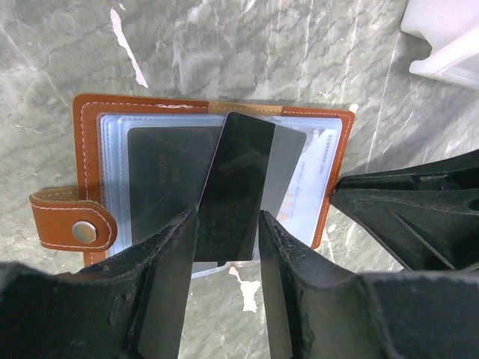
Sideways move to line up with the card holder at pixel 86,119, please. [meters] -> Roughly 0.063 meters left for the card holder at pixel 86,119.
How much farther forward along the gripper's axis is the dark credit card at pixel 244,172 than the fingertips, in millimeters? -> 25 millimeters.
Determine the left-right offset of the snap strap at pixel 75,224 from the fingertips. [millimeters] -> 64 millimeters left or so.
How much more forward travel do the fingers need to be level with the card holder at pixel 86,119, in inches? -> Still 0.5 inches.
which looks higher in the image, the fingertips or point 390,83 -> Point 390,83 is higher in the image.
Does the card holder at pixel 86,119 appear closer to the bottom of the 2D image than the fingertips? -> No.
